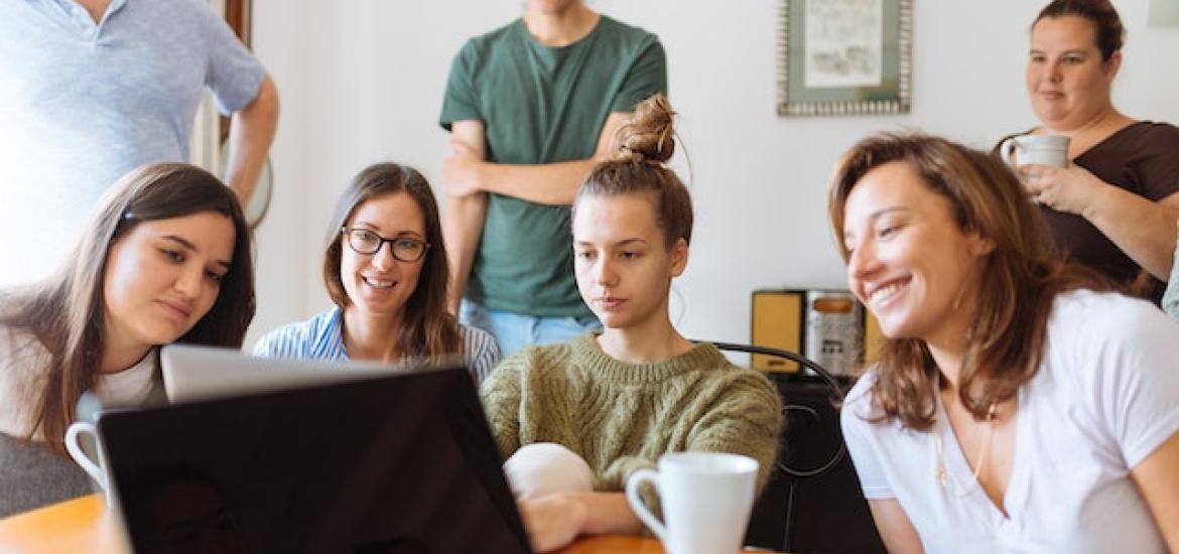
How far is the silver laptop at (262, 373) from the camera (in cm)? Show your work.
Opposite edges: (162, 370), (411, 370)
True size: about 19.6 cm
Apparent size = 411 - 162 = 249 px
Focal length: about 1070 px
Distance from the camera = focal length * true size / apparent size = 1070 * 19.6 / 249 = 84.2 cm
